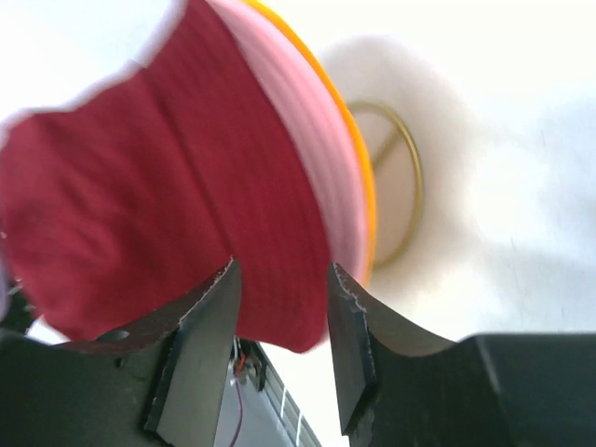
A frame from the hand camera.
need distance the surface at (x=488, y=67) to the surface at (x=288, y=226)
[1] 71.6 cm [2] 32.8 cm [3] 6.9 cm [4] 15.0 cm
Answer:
4
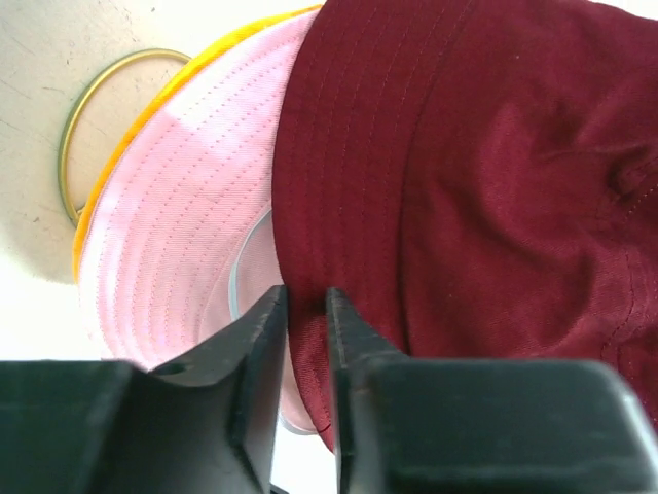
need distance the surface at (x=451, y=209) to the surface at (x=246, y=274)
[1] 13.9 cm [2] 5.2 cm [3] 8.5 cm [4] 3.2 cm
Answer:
3
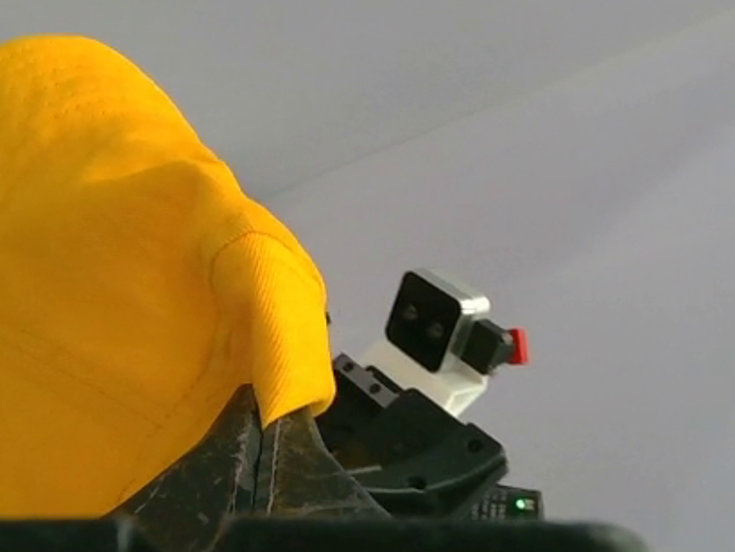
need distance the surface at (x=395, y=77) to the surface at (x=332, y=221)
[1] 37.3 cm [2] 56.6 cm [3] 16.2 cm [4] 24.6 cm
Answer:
4
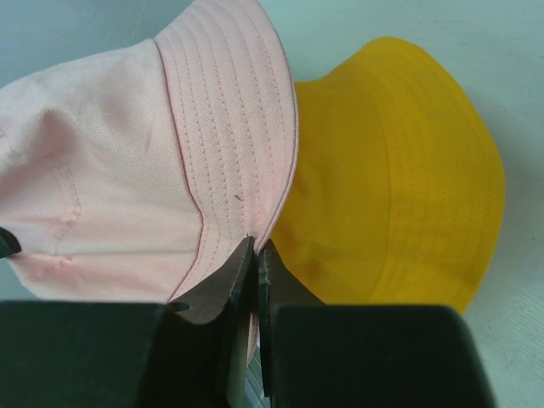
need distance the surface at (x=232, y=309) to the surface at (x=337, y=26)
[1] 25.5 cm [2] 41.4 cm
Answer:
2
